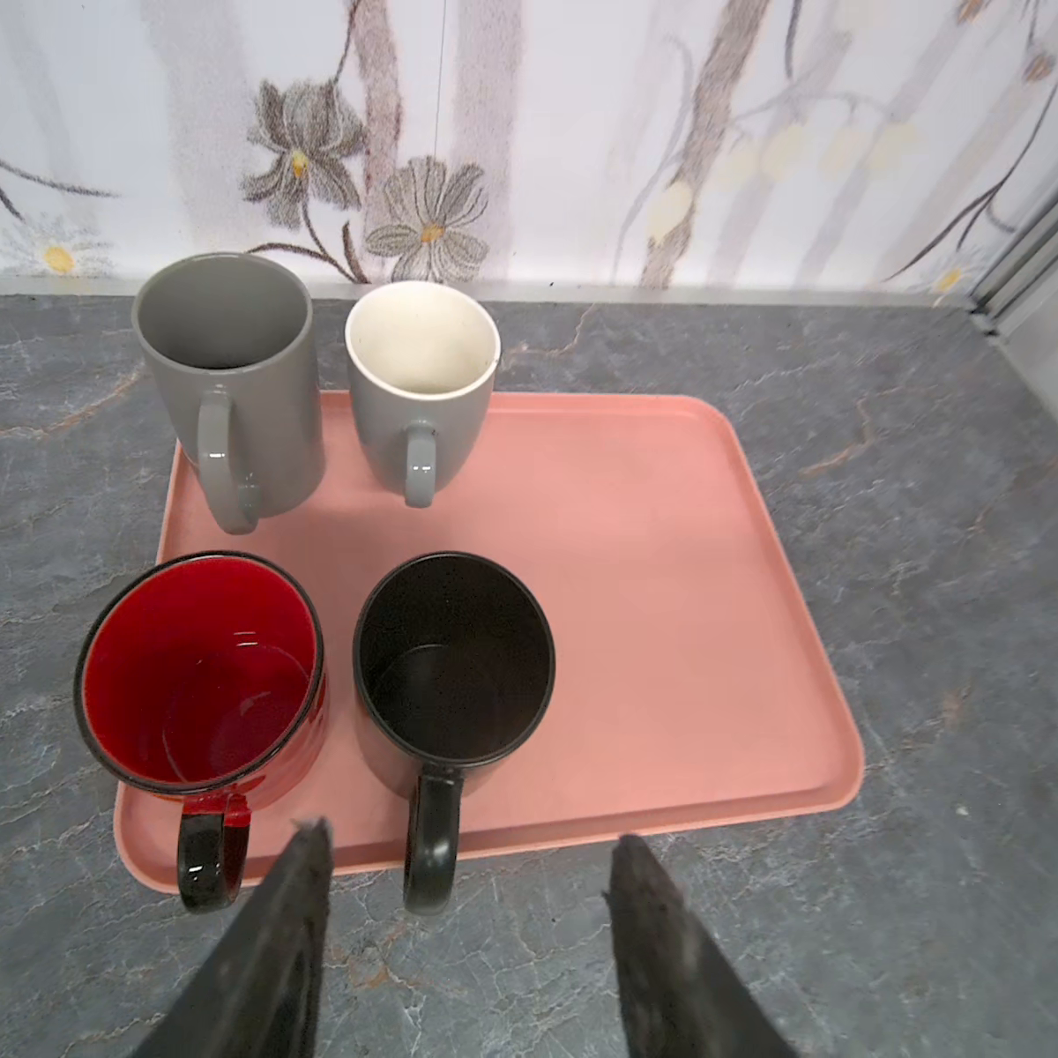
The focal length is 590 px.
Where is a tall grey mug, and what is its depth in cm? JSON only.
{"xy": [236, 393], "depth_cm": 26.7}
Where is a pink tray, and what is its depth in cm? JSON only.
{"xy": [658, 596], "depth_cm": 36.5}
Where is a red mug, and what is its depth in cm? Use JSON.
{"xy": [199, 679], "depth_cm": 29.3}
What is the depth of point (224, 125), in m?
0.40
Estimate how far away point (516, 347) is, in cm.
46.5
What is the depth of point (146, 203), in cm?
43.3
